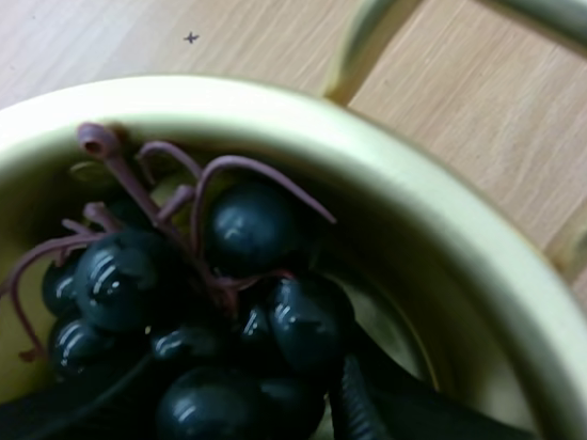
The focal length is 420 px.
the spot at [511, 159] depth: 131 millimeters
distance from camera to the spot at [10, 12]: 165 millimeters
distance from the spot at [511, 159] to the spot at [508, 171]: 4 millimeters
